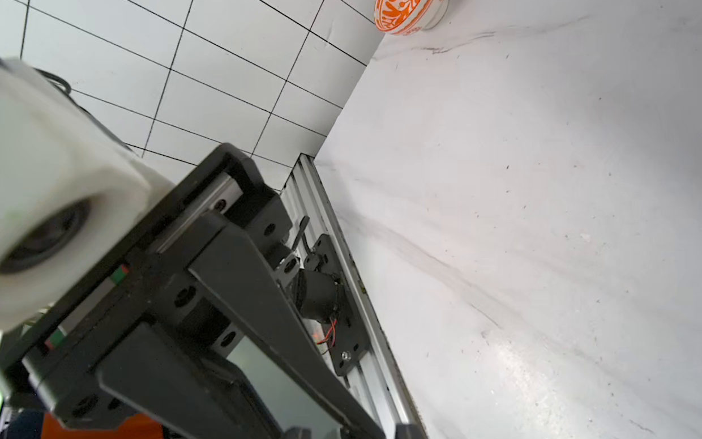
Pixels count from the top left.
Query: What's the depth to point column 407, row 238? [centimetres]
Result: 46.1 cm
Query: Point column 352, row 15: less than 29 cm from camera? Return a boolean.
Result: false
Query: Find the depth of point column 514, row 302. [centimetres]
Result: 33.3 cm
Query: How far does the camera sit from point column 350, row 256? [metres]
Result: 0.550 m
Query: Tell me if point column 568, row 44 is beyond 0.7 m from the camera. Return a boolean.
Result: false
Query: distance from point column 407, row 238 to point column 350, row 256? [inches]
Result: 4.6 in
